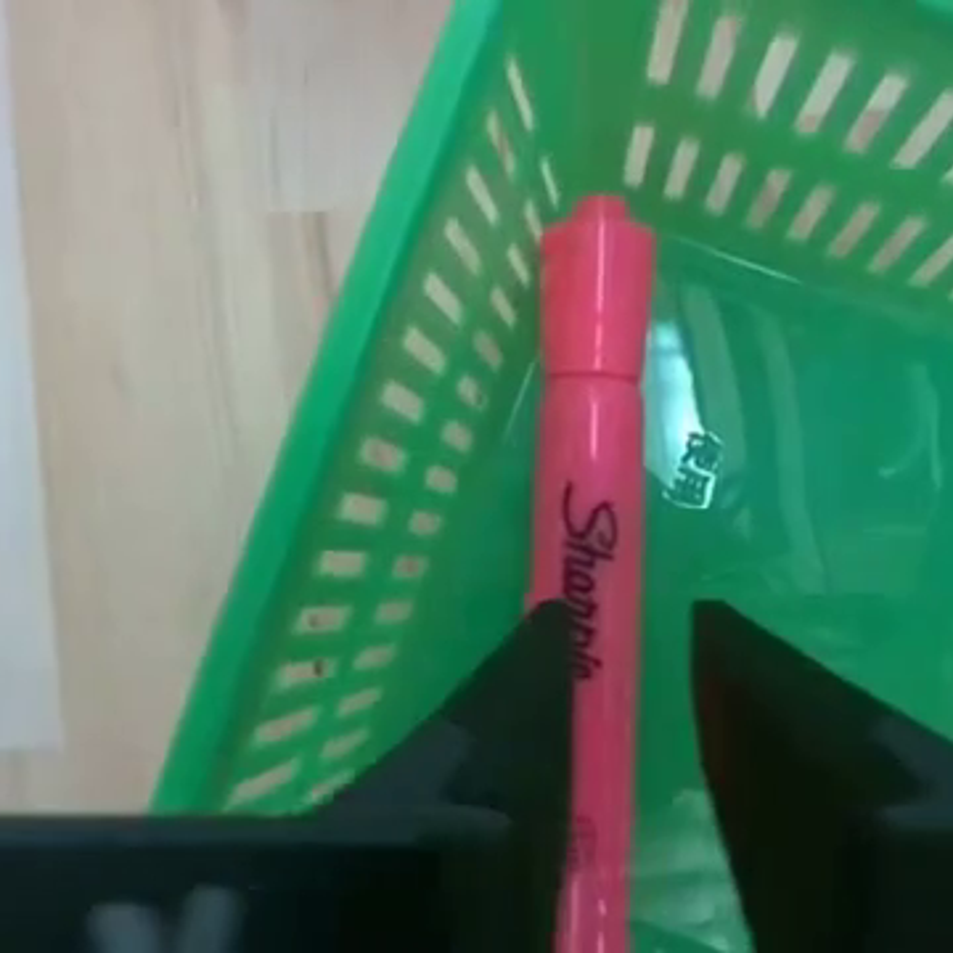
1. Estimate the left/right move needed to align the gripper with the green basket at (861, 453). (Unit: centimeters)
Close to 4.2 centimeters to the right.
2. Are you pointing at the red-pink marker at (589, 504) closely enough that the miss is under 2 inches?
Yes
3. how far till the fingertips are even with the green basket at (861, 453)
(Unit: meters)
0.041 meters more.
